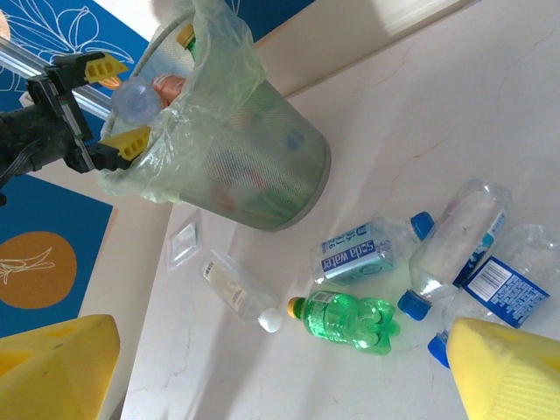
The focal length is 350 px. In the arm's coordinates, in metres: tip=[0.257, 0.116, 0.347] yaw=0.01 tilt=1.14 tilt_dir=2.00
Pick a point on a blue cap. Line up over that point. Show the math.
Blue cap: at (411, 304)
Spot straight below the gripper: (521, 383)
Gap right in the picture ≈ -0.073 m
Gap up in the picture ≈ 0.077 m
Picture right, in the arm's axes = (cos(yaw), sin(yaw)) = (cos(0.01), sin(0.01)) = (1.000, 0.010)
Picture up, in the arm's axes = (-sin(yaw), cos(yaw)) = (-0.010, 1.000)
Move = gap right × picture right + gap up × picture up = -0.073 × (1.000, 0.010) + 0.077 × (-0.010, 1.000) = (-0.074, 0.076) m
Target = tip + move = (0.257, 0.116) + (-0.074, 0.076) = (0.183, 0.192) m
Distance to move = √((-0.074)² + 0.076²) = 0.106 m
Lined up already (within 0.02 m)? 0.106 ≥ 0.02, so no
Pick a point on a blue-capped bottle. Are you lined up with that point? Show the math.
Blue-capped bottle: at (368, 249)
Spot straight below the gripper: (521, 383)
Gap right in the picture ≈ -0.107 m
Gap up in the picture ≈ 0.143 m
Picture right, in the arm's axes = (cos(yaw), sin(yaw)) = (cos(0.01), sin(0.01)) = (1.000, 0.010)
Picture up, in the arm's axes = (-sin(yaw), cos(yaw)) = (-0.010, 1.000)
Move = gap right × picture right + gap up × picture up = -0.107 × (1.000, 0.010) + 0.143 × (-0.010, 1.000) = (-0.108, 0.142) m
Target = tip + move = (0.257, 0.116) + (-0.108, 0.142) = (0.149, 0.258) m
Distance to move = √((-0.108)² + 0.142²) = 0.178 m
Lined up (within 0.02 m)? 0.178 ≥ 0.02, so no
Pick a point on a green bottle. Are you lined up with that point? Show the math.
Green bottle: at (341, 318)
Spot straight below the gripper: (521, 383)
Gap right in the picture ≈ -0.150 m
Gap up in the picture ≈ 0.069 m
Picture right, in the arm's axes = (cos(yaw), sin(yaw)) = (cos(0.01), sin(0.01)) = (1.000, 0.010)
Picture up, in the arm's axes = (-sin(yaw), cos(yaw)) = (-0.010, 1.000)
Move = gap right × picture right + gap up × picture up = -0.150 × (1.000, 0.010) + 0.069 × (-0.010, 1.000) = (-0.151, 0.068) m
Target = tip + move = (0.257, 0.116) + (-0.151, 0.068) = (0.106, 0.184) m
Distance to move = √((-0.151)² + 0.068²) = 0.166 m
Lined up (within 0.02 m)? 0.166 ≥ 0.02, so no
